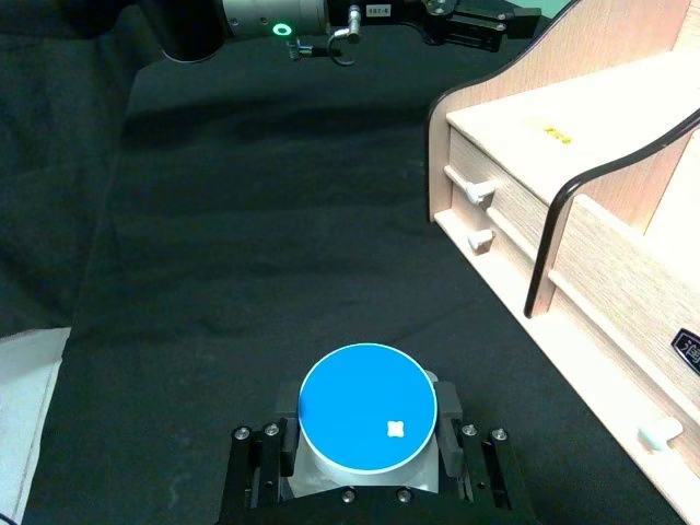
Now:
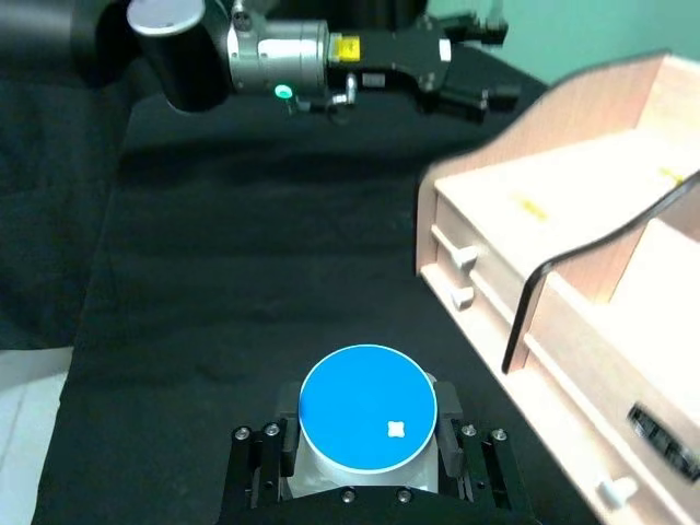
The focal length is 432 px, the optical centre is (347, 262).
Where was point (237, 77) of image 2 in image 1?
[232, 15]
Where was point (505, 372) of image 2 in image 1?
[528, 316]
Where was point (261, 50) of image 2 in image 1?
out of view
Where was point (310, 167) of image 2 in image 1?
[316, 122]
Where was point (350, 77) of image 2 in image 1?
[353, 8]
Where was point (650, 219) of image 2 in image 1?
[694, 127]
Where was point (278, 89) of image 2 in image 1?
[276, 27]
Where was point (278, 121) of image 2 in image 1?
[283, 80]
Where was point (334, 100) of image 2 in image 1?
[336, 34]
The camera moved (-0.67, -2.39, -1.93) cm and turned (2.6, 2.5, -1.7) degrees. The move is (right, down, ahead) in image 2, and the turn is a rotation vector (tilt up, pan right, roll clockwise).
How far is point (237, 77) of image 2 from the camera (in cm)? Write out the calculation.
In image 1: (232, 15)
Lens distortion: small
With the camera's turn undone = (232, 15) rotated by (-2.6, -2.5, 1.7) degrees = (222, 34)
Parallax in y = 34 - 77 = -43 px
Pixels from centre = 34 - 262 = -228 px
Depth = (focal length * move down - pixels from centre * move ahead) / parallax = (432 * (-2.39) - (-228) * (-1.93)) / (-43) = (-1032.48 - 440.04) / (-43) = -1472.52 / (-43) = 34.2 cm
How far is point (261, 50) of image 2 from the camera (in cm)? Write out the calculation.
In image 1: out of view, so can't triangulate
Depth by eye: about 32.8 cm
